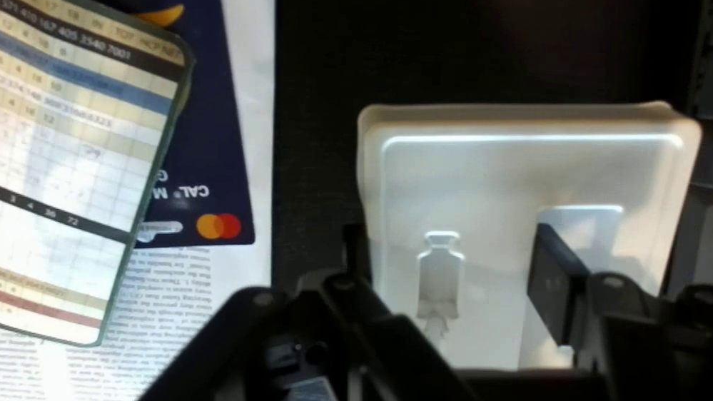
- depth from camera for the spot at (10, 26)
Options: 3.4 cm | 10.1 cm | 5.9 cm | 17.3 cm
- 17.3 cm
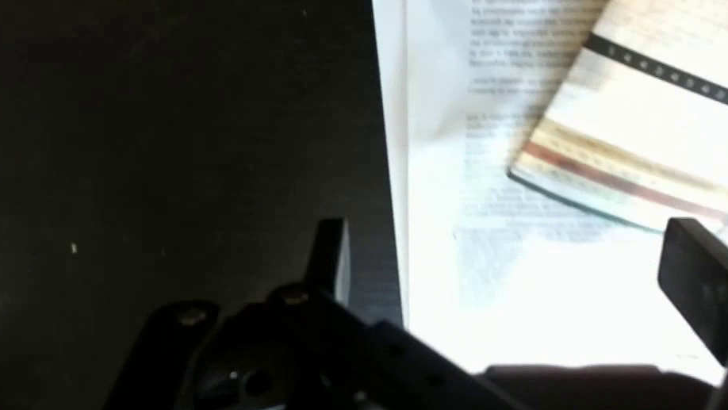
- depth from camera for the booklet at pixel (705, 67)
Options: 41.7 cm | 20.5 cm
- 20.5 cm
